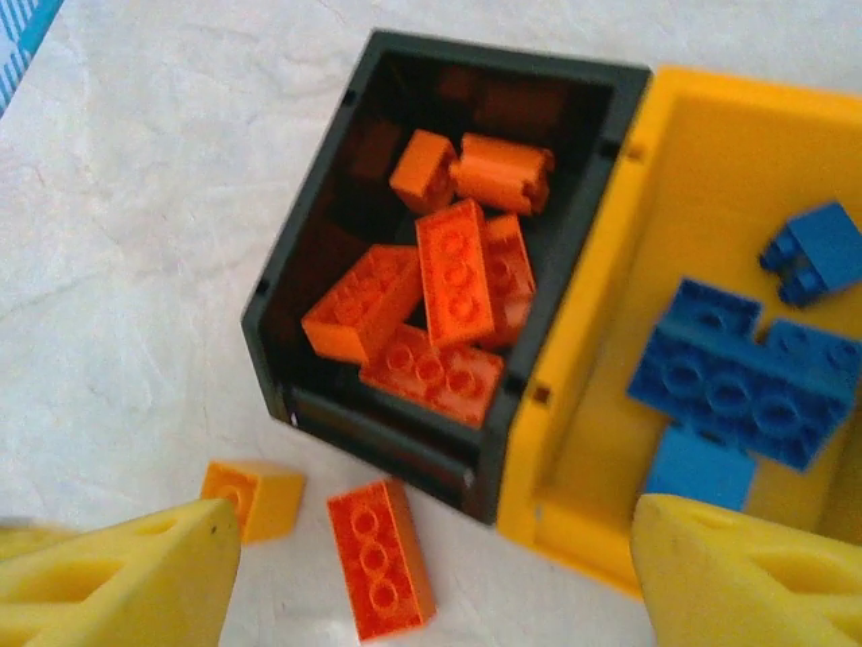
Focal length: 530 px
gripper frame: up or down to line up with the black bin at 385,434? down
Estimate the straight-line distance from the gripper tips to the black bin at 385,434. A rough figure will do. 13 cm
